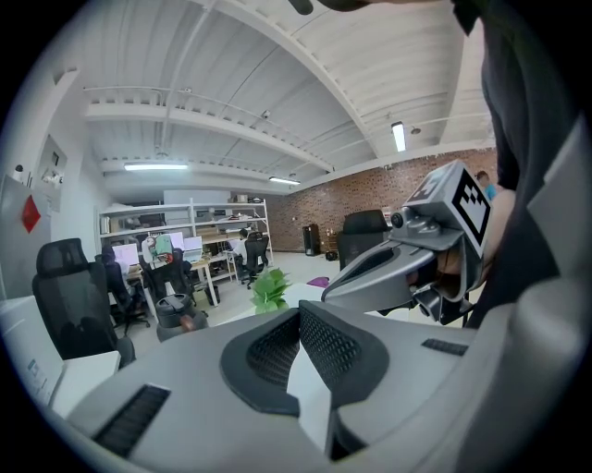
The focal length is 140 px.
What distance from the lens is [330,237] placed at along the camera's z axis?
4.698 m

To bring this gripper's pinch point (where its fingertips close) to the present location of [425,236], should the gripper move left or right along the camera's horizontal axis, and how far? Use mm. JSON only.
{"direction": "right", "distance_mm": 113}

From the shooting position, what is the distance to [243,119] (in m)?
1.803

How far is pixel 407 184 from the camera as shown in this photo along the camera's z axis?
3.142m

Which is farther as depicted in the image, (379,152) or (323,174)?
(323,174)

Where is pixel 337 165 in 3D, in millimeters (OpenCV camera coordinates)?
(1304, -2275, 4292)

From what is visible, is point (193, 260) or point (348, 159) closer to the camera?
point (193, 260)

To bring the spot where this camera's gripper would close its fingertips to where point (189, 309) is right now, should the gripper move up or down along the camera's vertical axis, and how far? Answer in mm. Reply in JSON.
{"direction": "down", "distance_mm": 118}

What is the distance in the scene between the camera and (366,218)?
3.401ft

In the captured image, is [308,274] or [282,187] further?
[282,187]

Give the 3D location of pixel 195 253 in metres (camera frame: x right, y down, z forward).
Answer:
(-1.750, 0.341, 2.060)

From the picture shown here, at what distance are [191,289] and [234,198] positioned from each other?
8.011 ft

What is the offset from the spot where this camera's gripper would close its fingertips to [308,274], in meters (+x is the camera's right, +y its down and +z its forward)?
(0.234, 0.902, 3.035)

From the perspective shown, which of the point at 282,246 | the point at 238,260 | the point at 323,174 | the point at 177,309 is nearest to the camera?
the point at 177,309

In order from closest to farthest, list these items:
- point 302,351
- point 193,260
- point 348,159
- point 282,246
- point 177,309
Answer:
point 177,309, point 302,351, point 193,260, point 348,159, point 282,246

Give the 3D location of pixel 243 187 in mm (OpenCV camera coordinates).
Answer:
(-1676, -1418, 4027)

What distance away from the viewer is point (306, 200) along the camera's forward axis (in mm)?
5210

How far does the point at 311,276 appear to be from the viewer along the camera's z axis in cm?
303.2

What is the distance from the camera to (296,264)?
4.023 m

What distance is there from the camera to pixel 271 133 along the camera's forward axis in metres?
2.318

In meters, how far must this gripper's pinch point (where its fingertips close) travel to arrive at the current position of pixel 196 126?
2.527

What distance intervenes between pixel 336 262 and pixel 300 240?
2046mm

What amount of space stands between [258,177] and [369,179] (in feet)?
11.032

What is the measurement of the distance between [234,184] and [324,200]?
2975 mm

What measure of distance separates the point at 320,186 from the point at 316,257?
252.3cm

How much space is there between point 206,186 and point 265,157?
1.717 meters

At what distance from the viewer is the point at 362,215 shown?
3.497 ft
